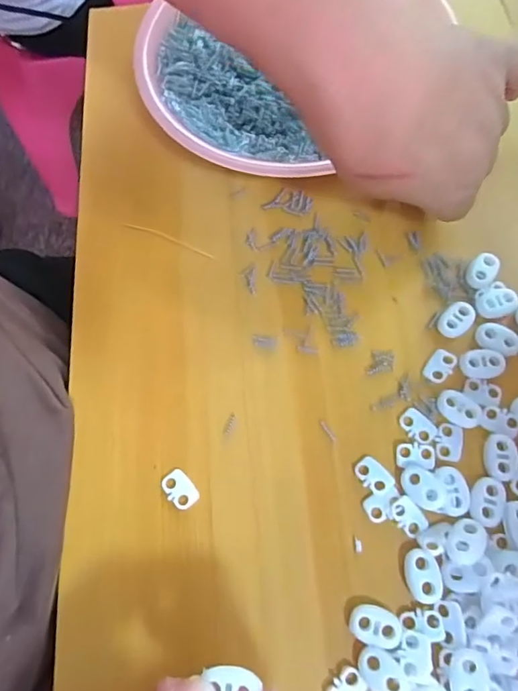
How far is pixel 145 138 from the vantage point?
12.72 inches

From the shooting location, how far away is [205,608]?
0.225 meters

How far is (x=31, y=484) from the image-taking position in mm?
238

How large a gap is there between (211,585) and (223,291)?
149 mm

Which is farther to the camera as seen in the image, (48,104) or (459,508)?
(48,104)

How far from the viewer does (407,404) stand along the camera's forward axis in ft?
0.828

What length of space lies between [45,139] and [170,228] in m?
0.649

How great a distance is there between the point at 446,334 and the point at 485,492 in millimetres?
81

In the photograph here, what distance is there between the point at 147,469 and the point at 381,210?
0.646 ft

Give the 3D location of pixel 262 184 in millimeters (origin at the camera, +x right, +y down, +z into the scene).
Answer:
(2, -99, 303)

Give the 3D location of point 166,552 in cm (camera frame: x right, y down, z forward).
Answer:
(-4.4, 9.8, 23.4)

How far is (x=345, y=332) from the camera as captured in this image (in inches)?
10.52

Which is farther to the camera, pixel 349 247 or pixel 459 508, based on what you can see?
pixel 349 247

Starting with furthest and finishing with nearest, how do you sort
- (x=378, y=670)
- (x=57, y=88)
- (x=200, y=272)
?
(x=57, y=88)
(x=200, y=272)
(x=378, y=670)

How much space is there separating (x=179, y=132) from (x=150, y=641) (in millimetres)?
257

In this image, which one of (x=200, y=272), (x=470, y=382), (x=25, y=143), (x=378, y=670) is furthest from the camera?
(x=25, y=143)

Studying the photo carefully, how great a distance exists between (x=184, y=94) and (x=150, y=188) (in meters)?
0.059

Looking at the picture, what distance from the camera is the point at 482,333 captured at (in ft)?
0.856

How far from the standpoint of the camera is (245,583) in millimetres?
228

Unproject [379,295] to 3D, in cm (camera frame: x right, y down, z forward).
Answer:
(6.7, -2.8, 27.6)

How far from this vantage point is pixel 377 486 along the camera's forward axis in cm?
23.7

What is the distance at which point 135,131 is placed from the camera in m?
0.328

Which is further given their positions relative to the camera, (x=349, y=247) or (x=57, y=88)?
(x=57, y=88)
